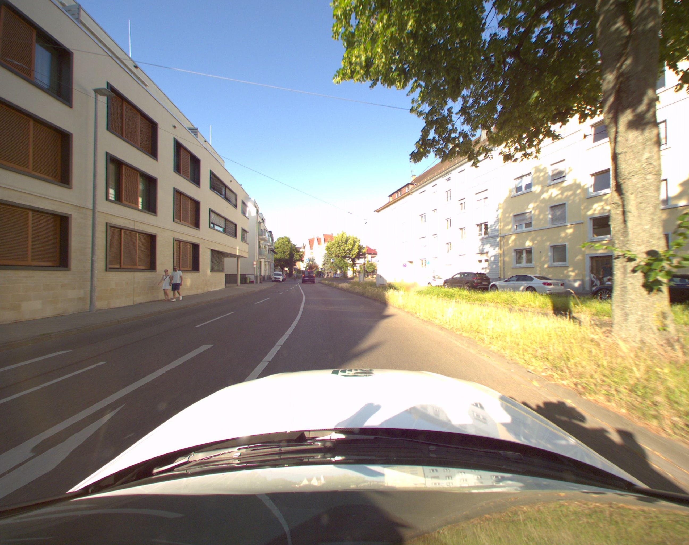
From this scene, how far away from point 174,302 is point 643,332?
1685 centimetres

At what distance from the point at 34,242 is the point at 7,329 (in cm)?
303

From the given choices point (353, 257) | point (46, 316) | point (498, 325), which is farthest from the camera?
point (353, 257)

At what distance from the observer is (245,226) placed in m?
30.0

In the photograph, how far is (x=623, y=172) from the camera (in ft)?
12.7

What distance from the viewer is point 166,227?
1490 centimetres

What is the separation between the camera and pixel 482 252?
25.6 metres

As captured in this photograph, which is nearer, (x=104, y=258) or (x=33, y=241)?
(x=33, y=241)

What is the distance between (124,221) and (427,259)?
99.7 feet

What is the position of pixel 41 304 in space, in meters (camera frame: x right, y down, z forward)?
(-10.38, 1.11, 8.69)

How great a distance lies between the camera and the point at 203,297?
17.1 m

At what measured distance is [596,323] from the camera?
4656 mm

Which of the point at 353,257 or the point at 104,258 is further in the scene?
the point at 353,257

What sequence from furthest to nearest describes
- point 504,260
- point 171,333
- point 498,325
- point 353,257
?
1. point 353,257
2. point 504,260
3. point 171,333
4. point 498,325

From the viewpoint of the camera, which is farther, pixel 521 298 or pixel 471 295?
pixel 471 295

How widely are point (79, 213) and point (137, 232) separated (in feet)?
9.30

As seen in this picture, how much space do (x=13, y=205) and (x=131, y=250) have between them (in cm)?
477

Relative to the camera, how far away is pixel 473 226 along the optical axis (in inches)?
1043

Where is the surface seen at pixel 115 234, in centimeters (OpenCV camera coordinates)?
(-1064, -166, 1174)

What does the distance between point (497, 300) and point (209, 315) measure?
1261 centimetres

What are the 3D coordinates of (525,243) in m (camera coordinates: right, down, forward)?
(14.52, -2.20, 21.19)

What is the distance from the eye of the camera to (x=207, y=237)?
19809mm

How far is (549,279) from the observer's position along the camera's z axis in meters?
15.7
